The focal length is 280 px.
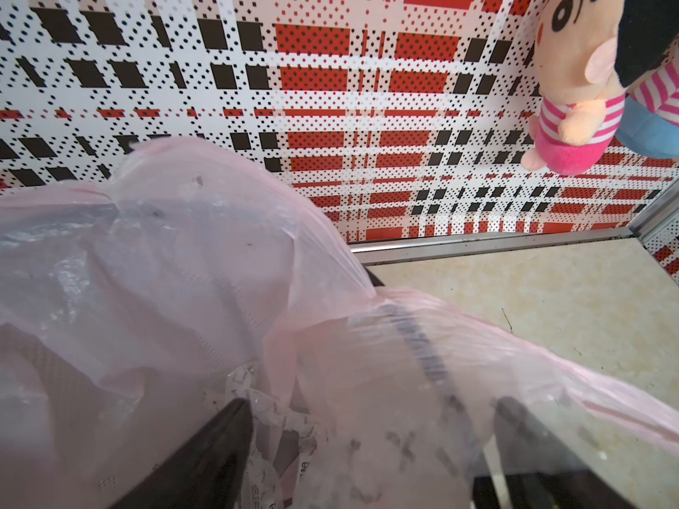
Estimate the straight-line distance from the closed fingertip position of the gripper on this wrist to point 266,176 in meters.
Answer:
0.090

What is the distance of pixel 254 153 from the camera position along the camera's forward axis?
35.5cm

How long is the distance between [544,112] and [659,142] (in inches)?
5.71

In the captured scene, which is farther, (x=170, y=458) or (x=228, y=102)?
(x=228, y=102)

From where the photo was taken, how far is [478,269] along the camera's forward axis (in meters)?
0.452

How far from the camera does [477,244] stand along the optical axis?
1.610ft

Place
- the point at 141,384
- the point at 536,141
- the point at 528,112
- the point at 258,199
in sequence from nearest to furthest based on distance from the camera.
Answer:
the point at 258,199
the point at 141,384
the point at 536,141
the point at 528,112

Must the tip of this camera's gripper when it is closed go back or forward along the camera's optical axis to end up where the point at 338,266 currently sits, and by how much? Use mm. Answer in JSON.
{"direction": "forward", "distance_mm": 20}

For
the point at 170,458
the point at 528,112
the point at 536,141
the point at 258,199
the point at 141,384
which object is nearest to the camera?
the point at 170,458

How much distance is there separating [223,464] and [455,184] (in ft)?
1.459

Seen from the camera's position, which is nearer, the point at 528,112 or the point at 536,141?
the point at 536,141

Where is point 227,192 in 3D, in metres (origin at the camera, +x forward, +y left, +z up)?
(0.122, 0.045, 0.024)

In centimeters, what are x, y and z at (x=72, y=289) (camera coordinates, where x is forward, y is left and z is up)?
(14.1, 11.7, -1.4)

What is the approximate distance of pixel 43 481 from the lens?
0.517 ft

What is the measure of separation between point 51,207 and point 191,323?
0.287 feet

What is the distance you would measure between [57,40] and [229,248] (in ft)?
0.840

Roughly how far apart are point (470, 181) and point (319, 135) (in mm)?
252

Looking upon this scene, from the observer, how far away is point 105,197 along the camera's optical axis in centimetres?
13.0

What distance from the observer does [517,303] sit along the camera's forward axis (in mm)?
416

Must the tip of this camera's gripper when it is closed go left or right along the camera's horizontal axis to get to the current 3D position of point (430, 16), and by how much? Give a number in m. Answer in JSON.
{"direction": "right", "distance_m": 0.076}

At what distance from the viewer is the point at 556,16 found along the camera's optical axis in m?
0.217

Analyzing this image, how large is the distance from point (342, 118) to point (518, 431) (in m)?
0.326

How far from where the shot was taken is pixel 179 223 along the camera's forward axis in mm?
137

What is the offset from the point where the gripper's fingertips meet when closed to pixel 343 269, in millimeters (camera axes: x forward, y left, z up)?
(19, 9, 44)

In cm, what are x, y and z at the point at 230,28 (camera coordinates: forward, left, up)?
(25.7, 9.2, 18.2)

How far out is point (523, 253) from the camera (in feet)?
1.555

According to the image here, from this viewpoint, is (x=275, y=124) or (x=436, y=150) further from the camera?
(x=436, y=150)
